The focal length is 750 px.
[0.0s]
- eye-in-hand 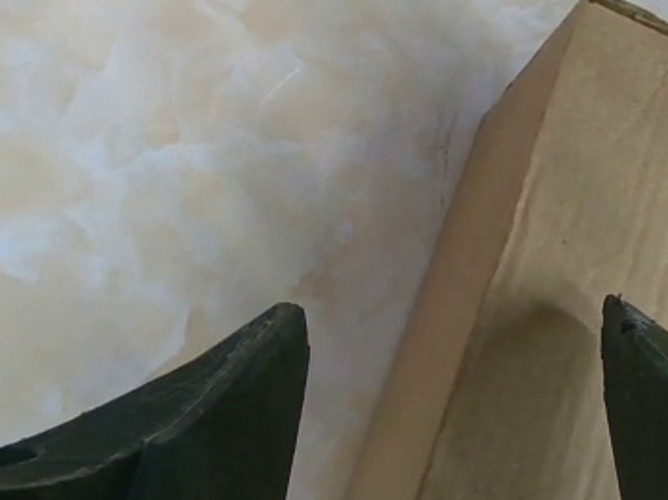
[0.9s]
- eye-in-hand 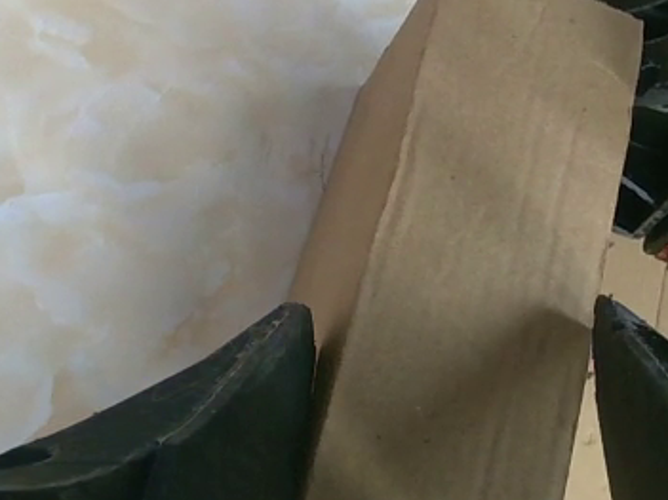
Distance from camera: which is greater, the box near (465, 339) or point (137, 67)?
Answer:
Probably point (137, 67).
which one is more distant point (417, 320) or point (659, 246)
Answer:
Point (659, 246) is farther.
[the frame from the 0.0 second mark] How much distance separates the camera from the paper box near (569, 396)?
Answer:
Maybe 14.5cm.
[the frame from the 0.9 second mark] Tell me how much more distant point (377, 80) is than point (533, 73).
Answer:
Depth difference is 5.0cm.
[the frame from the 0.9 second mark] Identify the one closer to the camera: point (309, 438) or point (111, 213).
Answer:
Point (309, 438) is in front.
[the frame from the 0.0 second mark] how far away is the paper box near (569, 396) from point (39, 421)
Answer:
roughly 14.5cm
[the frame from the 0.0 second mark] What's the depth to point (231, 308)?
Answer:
Around 22.8cm.
